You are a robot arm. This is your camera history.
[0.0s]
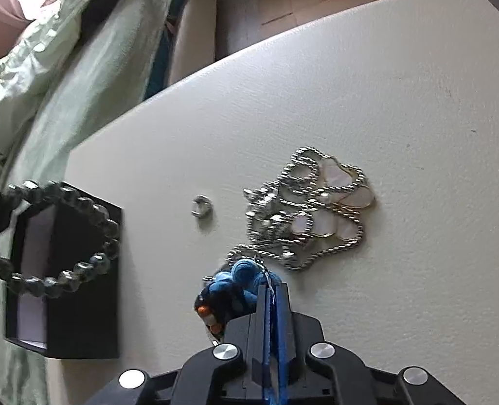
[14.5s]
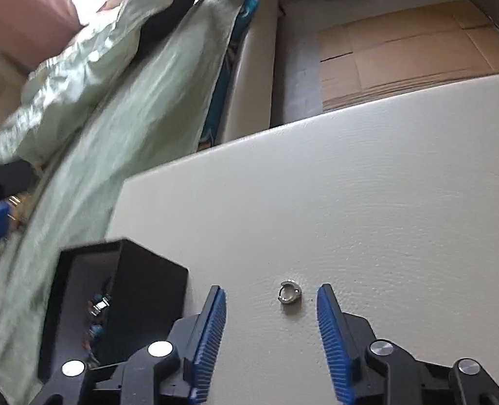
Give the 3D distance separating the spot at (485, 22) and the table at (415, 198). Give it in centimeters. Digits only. 109.3
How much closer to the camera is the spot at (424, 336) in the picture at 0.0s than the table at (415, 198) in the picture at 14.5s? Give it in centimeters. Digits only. 4.8
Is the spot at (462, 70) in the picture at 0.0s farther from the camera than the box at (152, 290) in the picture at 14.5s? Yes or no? no
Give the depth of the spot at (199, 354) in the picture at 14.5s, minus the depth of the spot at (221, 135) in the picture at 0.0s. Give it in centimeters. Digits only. -12.1
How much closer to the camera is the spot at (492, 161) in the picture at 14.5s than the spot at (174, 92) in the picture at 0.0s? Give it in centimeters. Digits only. 12.0
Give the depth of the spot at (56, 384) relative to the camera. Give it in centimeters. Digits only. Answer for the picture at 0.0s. 20.7
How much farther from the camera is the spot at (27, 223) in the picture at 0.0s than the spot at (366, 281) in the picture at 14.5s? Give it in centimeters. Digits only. 8.6
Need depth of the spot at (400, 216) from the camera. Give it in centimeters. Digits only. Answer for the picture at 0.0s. 12.2
